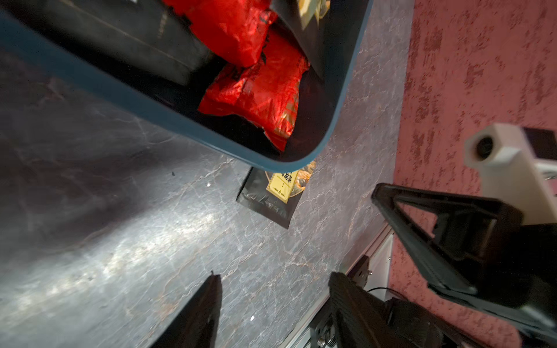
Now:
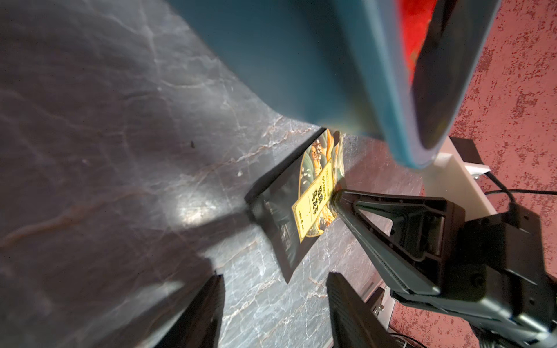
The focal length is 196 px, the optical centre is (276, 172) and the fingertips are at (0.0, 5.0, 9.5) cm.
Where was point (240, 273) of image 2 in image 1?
[222, 250]
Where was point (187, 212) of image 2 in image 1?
[177, 214]
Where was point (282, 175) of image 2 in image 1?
[250, 175]
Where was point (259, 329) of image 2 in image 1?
[246, 290]
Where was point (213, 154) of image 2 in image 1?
[188, 176]
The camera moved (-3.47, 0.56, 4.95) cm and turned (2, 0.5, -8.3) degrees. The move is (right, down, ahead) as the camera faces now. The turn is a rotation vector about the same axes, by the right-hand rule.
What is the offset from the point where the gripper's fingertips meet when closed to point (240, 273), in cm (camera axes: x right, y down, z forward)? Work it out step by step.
In image 1: (222, 250)
Lens distortion: small
Corrected for the turn = (222, 250) rotated by (-2, -0.5, 8.3) degrees = (208, 249)
Disparity in x = 208 - 240 = -32 px
Pixels from centre = 208 - 276 = -68 px
Depth = (focal length * move right - pixels from centre * move ahead) / disparity = (196 * (-3.47) - (-68) * 4.95) / (-32) = (-680.12 - (-336.6)) / (-32) = -343.52 / (-32) = 10.7 cm
Right of the camera: about -2.0 cm
Down from the camera: about 5.2 cm
Offset = (right, down, depth) - fingertips = (-2.0, 5.2, 10.7) - (0.0, 5.0, 9.5) = (-2.0, 0.2, 1.2) cm
Would the fingertips close on that exact spot? maybe
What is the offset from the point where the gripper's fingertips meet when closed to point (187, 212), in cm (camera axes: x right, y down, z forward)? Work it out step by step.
In image 1: (177, 214)
Lens distortion: small
Corrected for the turn = (177, 214) rotated by (-2, -0.5, 8.3) degrees = (169, 206)
Disparity in x = 169 - 187 = -18 px
Pixels from centre = 169 - 276 = -107 px
Depth = (focal length * move right - pixels from centre * move ahead) / disparity = (196 * (-3.47) - (-107) * 4.95) / (-18) = (-680.12 - (-529.65)) / (-18) = -150.47 / (-18) = 8.4 cm
Right of the camera = (x - centre x) * depth / focal length = (187 - 276) * 8.4 / 196 = -3.8 cm
Down from the camera = (y - centre y) * depth / focal length = (212 - 172) * 8.4 / 196 = 1.7 cm
Offset = (right, down, depth) - fingertips = (-3.8, 1.7, 8.4) - (0.0, 5.0, 9.5) = (-3.8, -3.3, -1.1) cm
Would the fingertips close on that exact spot? no
